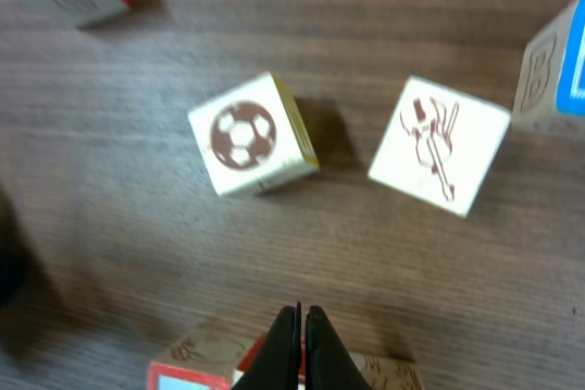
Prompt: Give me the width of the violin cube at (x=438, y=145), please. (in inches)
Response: 1.1 in

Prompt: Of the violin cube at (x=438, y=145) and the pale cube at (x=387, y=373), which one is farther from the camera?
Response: The pale cube

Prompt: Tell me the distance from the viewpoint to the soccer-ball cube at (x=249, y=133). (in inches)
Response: 4.2 in

